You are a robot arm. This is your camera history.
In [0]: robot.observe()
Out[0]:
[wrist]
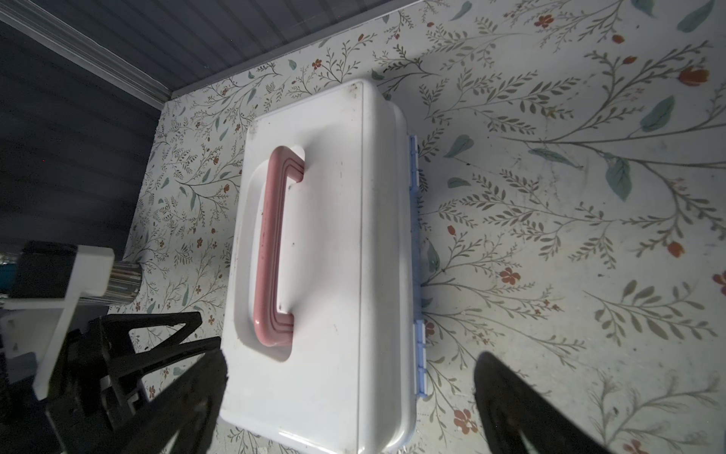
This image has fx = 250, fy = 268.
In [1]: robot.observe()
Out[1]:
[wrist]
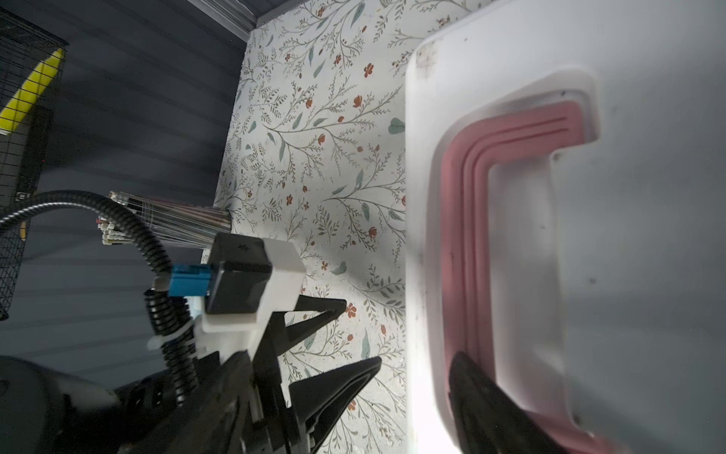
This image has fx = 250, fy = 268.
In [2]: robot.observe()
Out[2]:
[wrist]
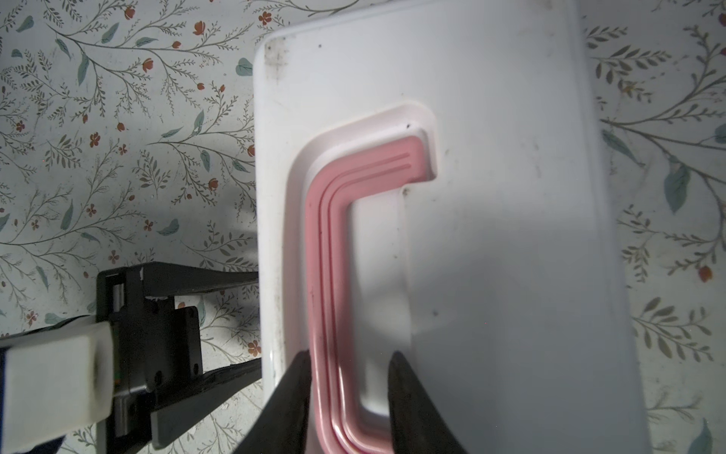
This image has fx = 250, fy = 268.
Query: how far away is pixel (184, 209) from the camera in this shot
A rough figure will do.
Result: ~27 cm
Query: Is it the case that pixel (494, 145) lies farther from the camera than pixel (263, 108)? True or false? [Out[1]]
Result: false
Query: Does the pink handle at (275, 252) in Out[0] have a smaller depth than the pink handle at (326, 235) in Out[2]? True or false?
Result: false
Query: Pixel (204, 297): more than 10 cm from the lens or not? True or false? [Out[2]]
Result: true
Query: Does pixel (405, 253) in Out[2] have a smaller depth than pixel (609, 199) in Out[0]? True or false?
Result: true
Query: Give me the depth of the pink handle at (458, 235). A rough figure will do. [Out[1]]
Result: ~11 cm
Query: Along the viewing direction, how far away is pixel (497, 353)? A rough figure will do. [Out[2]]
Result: ~9 cm
